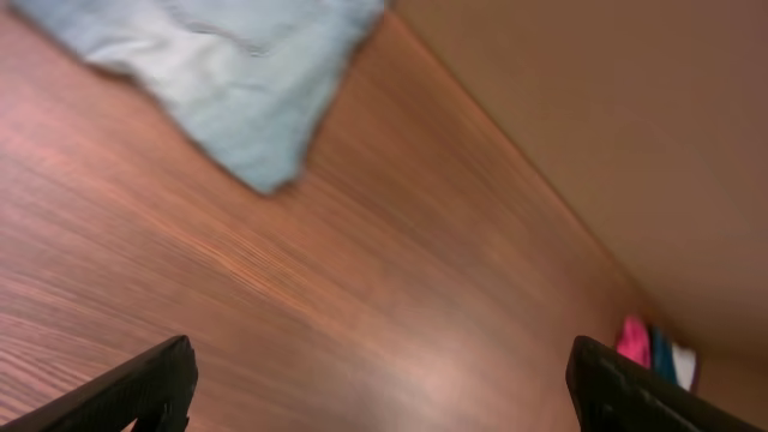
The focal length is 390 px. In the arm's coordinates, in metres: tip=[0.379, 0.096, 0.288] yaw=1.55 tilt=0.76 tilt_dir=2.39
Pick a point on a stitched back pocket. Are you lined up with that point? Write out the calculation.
Stitched back pocket: pixel (257, 23)
Going straight down, the gripper lands at: (200, 275)
Gap right in the image ≈ 0.032 m
Gap up in the image ≈ 0.234 m
Image right, in the arm's axes = (cos(yaw), sin(yaw)) = (cos(1.55), sin(1.55)) = (0.021, 1.000)
Image up, in the arm's axes = (-sin(yaw), cos(yaw)) = (-1.000, 0.021)
Move = gap right × image right + gap up × image up = 0.032 × (0.021, 1.000) + 0.234 × (-1.000, 0.021) = (-0.233, 0.037) m
Goal = tip + move = (0.379, 0.096) + (-0.233, 0.037) = (0.146, 0.133) m
Length of the move = √((-0.233)² + 0.037²) = 0.236 m
Lined up (within 0.02 m)? 0.236 ≥ 0.02, so no
